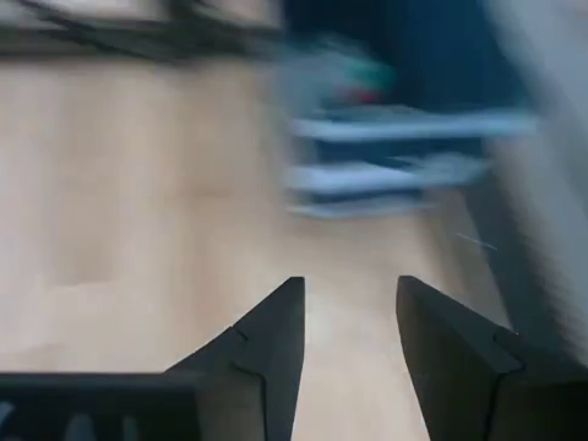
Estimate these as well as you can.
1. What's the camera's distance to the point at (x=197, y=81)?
69.7 cm
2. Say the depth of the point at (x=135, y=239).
55.8 cm
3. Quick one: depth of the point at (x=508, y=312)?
59.4 cm
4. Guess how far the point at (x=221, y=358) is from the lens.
6.3 cm
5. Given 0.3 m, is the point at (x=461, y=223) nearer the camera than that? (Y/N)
N
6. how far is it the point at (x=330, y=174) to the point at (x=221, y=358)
44.0 cm
